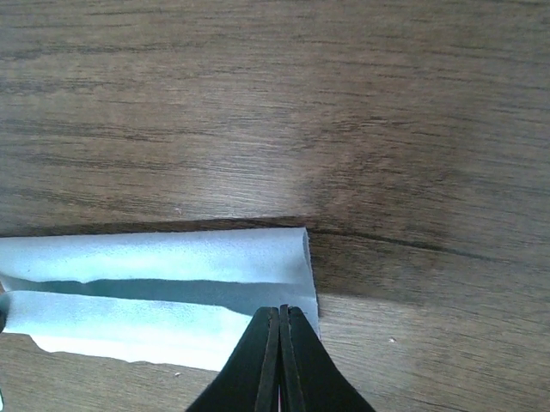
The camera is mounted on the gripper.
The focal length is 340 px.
Operator: Please report the distance between the lens and pixel column 280, row 48. Report lengths in mm. Return JSON.
Robot: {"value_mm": 83}
Operator: Please give distance of pixel column 516, row 227 from pixel column 524, row 166. Report lengths in mm. Return JSON.
Robot: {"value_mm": 16}
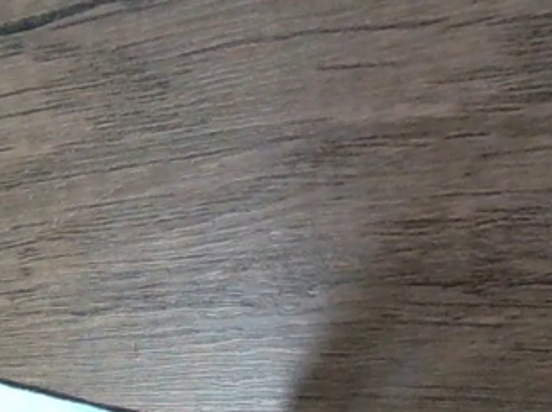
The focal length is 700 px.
Operator: Please report the distance between the lens and pixel column 422, row 393. Report lengths in mm. Return JSON.
Robot: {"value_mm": 90}
Operator: Please give distance of pixel column 145, row 141 from pixel column 411, row 380. Report lengths in mm. Return JSON.
Robot: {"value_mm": 47}
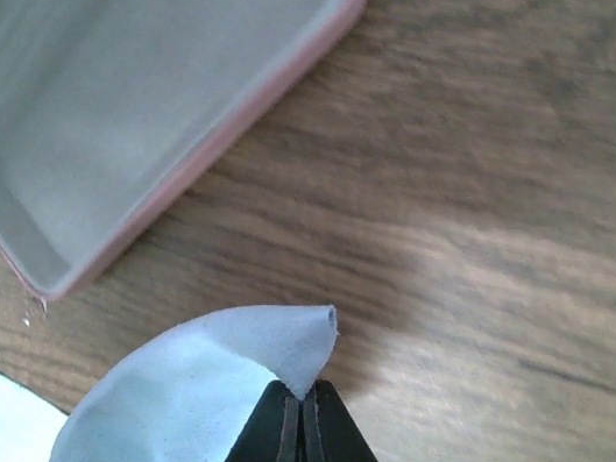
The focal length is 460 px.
Operator: Please report the distance between the lens and pixel column 486, row 59. Report lengths in mm. Return JSON.
Robot: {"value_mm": 118}
Operator: Please give distance of pixel column 491, row 25 from pixel column 611, row 35. Report lengths in mm. Return JSON.
Robot: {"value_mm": 27}
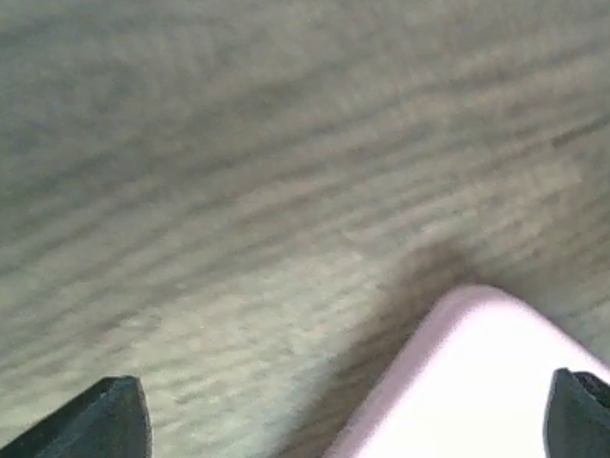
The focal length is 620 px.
Operator: Please report the distance between the lens and pixel column 21, row 446. Report lengths in mm. Return JSON.
Robot: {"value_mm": 73}
Operator: Please give distance of pixel column 529, row 245 from pixel column 527, row 178. Report lengths in mm. Return JSON.
Robot: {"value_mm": 22}
